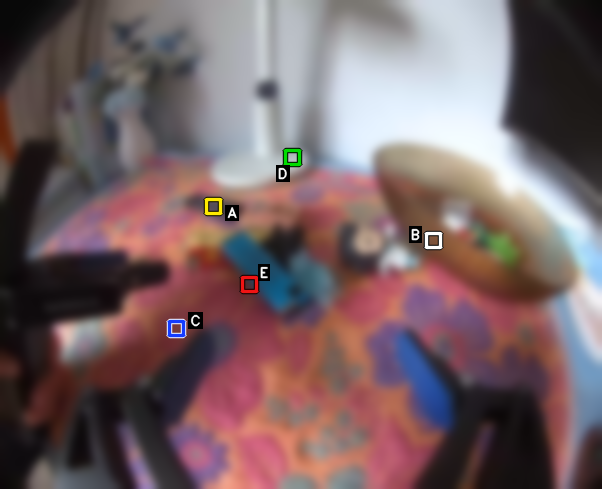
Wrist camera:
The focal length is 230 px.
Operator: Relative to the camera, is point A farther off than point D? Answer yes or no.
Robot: no
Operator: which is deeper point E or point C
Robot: point E
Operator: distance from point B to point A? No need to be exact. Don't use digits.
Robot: twenty-three centimetres
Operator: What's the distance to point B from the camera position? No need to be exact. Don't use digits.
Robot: fifteen centimetres
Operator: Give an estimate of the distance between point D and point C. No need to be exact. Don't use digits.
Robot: thirty-one centimetres
